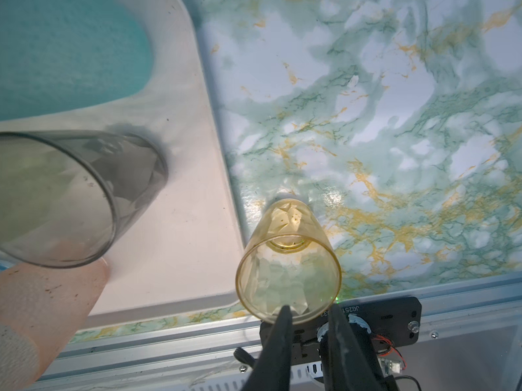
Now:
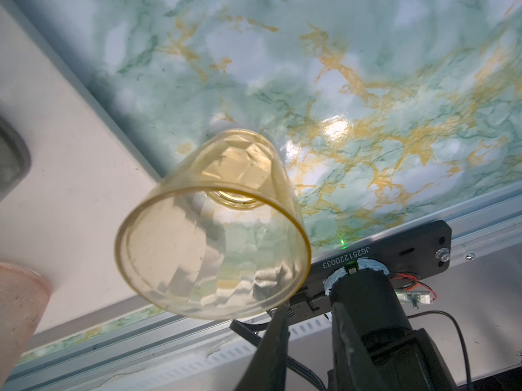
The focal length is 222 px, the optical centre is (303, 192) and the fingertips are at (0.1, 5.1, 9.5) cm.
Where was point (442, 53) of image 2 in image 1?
[423, 188]
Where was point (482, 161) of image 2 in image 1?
[445, 258]
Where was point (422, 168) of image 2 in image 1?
[405, 253]
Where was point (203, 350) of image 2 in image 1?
[189, 378]
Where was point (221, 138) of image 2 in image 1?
[286, 203]
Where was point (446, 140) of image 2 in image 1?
[422, 238]
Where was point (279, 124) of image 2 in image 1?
[321, 203]
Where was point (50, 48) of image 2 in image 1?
[215, 136]
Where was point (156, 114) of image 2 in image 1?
[251, 180]
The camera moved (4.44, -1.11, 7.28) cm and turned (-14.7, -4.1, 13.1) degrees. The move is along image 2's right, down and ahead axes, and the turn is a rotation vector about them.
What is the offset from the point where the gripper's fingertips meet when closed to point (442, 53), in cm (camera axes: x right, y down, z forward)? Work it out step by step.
Match in image 1: (423, 188)
Lens distortion: small, but non-square pixels can throw off triangulation
Estimated depth ≈ 13.2 cm
Right of the camera ≈ 8.2 cm
Down from the camera ≈ -7.7 cm
From the fingertips = (right, down, depth) - fingertips = (8.2, -7.7, 13.2) - (0.1, 5.1, 9.5) = (8.1, -12.8, 3.7) cm
Is that point where the fingertips would close? no
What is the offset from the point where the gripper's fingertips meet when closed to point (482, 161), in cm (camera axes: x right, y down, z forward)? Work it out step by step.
Match in image 1: (445, 258)
Lens distortion: small, but non-square pixels can throw off triangulation
Estimated depth ≈ 18.0 cm
Right of the camera ≈ 14.5 cm
Down from the camera ≈ -2.3 cm
From the fingertips = (right, down, depth) - fingertips = (14.5, -2.3, 18.0) - (0.1, 5.1, 9.5) = (14.4, -7.4, 8.5) cm
Is that point where the fingertips would close? no
